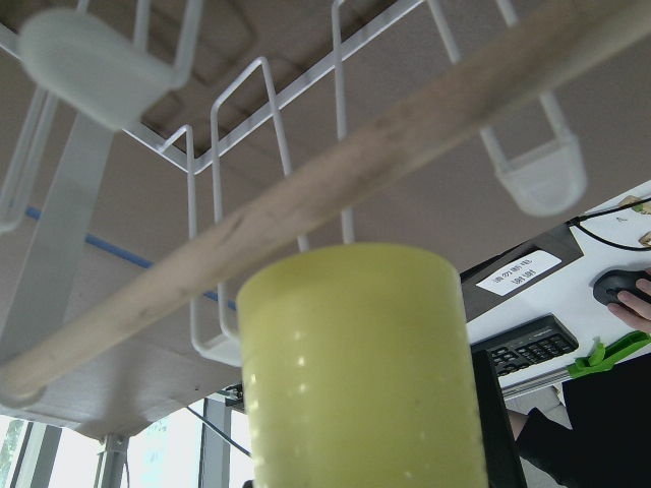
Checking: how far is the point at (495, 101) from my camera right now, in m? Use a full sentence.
The range from the camera to the point at (495, 101) is 0.083m.

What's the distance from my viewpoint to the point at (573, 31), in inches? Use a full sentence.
The point at (573, 31) lies at roughly 3.0in from the camera.

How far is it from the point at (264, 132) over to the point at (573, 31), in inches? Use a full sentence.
The segment joining the point at (264, 132) and the point at (573, 31) has a length of 9.4in.

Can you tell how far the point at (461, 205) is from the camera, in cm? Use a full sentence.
Along the camera's viewing axis, the point at (461, 205) is 36.9cm out.

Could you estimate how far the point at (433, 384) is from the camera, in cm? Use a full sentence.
From the lens, the point at (433, 384) is about 10.4cm away.

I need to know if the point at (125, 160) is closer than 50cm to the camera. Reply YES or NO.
YES.

